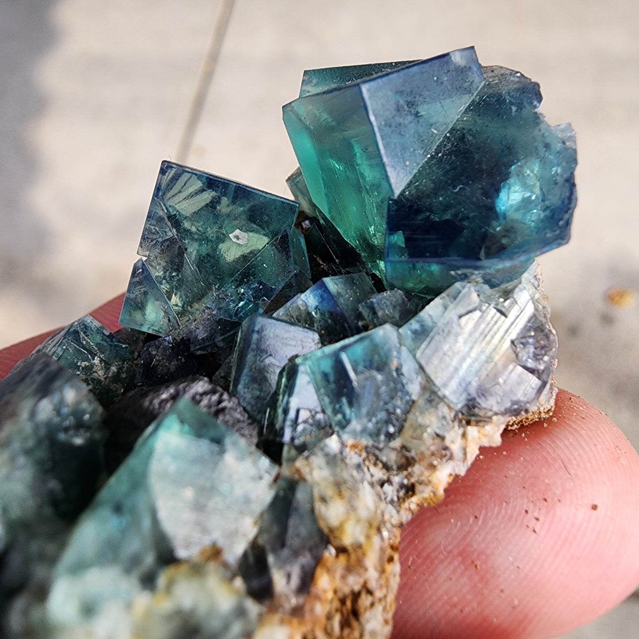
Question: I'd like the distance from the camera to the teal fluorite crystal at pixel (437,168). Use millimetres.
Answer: The camera sees the teal fluorite crystal at pixel (437,168) at a depth of 54 mm.

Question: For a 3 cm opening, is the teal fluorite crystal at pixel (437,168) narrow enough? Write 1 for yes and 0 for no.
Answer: 1

